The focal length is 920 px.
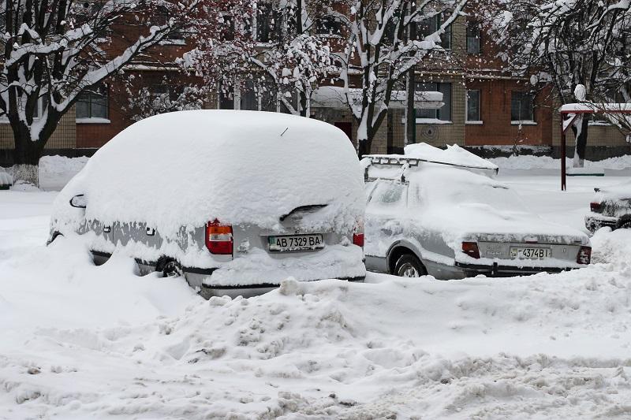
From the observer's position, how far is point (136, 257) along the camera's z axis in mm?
7969

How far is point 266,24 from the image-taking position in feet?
133

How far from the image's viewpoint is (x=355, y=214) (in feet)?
25.7

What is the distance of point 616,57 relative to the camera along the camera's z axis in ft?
84.5

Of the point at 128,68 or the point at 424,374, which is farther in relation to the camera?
the point at 128,68

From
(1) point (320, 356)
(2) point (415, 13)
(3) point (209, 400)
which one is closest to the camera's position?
(3) point (209, 400)

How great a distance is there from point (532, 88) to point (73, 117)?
66.6 ft

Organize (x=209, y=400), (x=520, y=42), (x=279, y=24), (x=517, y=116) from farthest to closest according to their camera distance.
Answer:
(x=517, y=116), (x=279, y=24), (x=520, y=42), (x=209, y=400)

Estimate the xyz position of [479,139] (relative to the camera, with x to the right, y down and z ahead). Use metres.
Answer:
(8.27, -3.53, 46.50)

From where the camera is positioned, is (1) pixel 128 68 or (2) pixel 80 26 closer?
(2) pixel 80 26

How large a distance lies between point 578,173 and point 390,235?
28.0 metres

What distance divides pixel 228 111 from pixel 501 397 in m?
4.00

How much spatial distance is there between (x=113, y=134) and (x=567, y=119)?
20.2 meters

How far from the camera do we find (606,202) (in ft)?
46.2

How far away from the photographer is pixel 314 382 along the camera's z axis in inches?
210

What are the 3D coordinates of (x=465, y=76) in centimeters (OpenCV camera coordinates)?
(722, -640, 4441)

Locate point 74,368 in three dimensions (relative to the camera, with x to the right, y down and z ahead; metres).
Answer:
(-1.35, 0.89, 5.19)

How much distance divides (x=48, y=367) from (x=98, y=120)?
114 feet

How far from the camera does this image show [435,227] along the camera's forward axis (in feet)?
29.7

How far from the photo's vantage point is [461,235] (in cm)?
873

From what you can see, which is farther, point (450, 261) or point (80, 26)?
point (80, 26)

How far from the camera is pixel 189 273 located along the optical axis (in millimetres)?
7324

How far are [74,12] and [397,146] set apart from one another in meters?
18.4
